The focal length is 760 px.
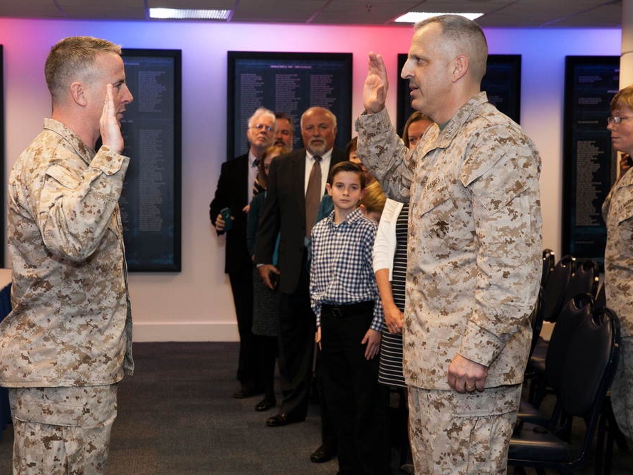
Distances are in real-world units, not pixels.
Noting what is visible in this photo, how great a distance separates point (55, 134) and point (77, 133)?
0.07m

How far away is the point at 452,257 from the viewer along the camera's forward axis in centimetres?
196

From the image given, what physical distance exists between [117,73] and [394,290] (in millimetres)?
1711

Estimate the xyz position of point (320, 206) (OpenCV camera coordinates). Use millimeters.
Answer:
(20, -178, 4336)

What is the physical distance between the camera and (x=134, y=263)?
7.03 meters

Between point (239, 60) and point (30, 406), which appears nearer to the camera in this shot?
point (30, 406)

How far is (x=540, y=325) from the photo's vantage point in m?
3.88

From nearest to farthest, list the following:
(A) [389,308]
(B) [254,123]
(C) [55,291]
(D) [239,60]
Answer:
(C) [55,291] → (A) [389,308] → (B) [254,123] → (D) [239,60]

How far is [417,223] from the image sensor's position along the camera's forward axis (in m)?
2.04

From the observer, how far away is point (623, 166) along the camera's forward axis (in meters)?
4.56

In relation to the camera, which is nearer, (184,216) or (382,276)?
(382,276)

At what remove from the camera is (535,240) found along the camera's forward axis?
188 cm

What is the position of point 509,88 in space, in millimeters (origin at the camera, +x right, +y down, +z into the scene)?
(1855, -1430, 7348)

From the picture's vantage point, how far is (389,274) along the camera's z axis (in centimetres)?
335

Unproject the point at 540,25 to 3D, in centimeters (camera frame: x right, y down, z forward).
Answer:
(204, -194, 699)

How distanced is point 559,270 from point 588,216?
265 centimetres

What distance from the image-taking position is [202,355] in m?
6.61

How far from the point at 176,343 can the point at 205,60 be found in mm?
2644

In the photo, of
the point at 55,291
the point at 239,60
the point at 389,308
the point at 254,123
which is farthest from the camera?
the point at 239,60

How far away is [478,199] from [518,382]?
0.49m

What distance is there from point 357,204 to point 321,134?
3.24 feet

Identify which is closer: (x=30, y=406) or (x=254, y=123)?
(x=30, y=406)

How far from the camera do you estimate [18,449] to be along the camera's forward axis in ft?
6.64
